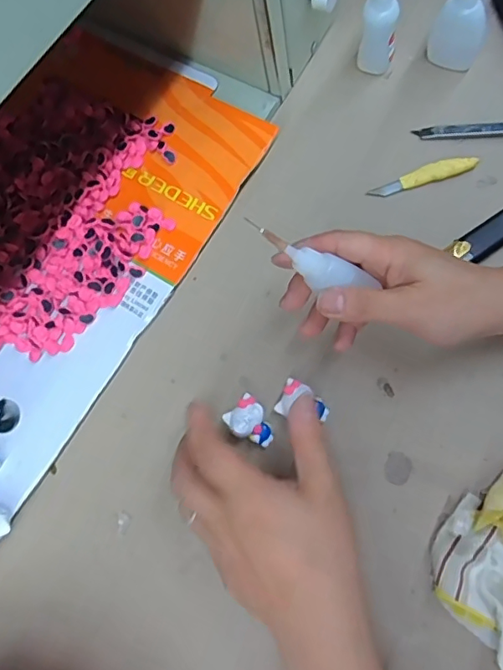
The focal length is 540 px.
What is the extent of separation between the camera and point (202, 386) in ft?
1.33

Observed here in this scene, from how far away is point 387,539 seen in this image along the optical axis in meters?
0.36

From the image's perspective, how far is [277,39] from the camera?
384mm

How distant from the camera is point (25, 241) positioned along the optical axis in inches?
16.99

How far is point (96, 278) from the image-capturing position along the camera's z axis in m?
0.42

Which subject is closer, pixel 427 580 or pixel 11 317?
pixel 427 580

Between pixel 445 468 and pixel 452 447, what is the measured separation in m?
0.01

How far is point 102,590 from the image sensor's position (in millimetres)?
382

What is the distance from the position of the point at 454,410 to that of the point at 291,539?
0.510 ft

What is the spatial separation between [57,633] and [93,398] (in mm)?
145

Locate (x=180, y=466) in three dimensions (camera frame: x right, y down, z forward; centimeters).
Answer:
(-4.2, 7.7, 34.4)

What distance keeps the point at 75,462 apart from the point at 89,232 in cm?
16.9

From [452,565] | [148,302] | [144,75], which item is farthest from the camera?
[144,75]

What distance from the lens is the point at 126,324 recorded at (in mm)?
412

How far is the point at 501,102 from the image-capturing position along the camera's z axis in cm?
42.5

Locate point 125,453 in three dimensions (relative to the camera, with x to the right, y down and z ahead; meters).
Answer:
(-0.087, 0.081, 0.404)

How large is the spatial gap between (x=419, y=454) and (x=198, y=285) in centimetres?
20.5

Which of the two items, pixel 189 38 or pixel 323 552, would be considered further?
pixel 189 38

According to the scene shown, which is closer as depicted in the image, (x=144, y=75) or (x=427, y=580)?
(x=427, y=580)

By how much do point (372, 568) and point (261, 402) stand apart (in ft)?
0.42

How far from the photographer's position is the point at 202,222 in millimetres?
420

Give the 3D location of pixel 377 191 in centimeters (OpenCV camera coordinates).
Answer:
(10.4, -11.8, 42.2)

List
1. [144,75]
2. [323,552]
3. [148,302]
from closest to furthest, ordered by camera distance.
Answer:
[323,552]
[148,302]
[144,75]
